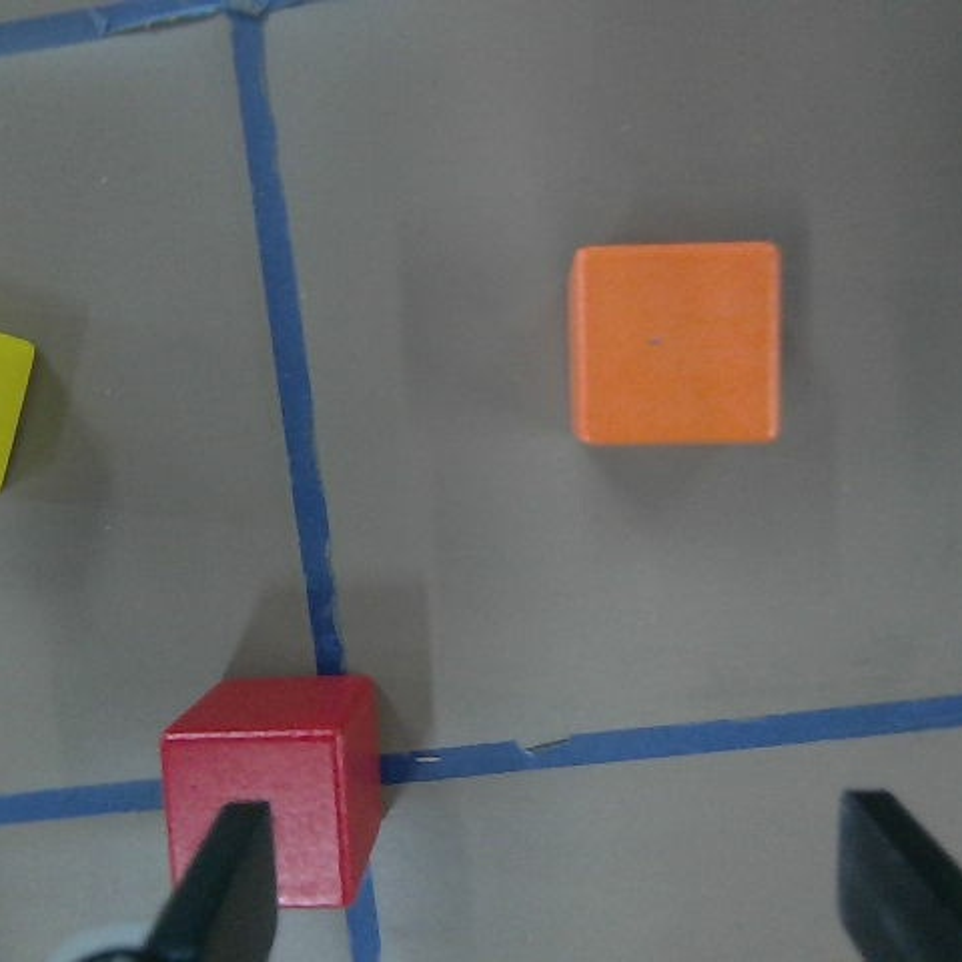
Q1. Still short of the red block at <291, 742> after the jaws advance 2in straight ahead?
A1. Yes

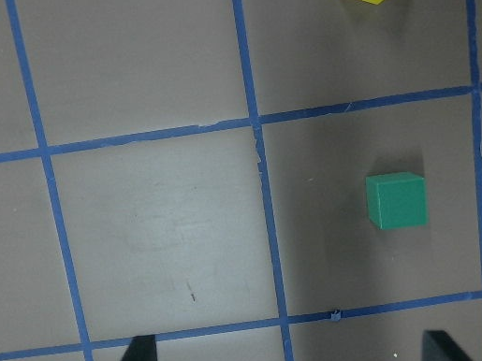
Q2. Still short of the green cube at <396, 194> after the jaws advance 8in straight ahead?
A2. Yes

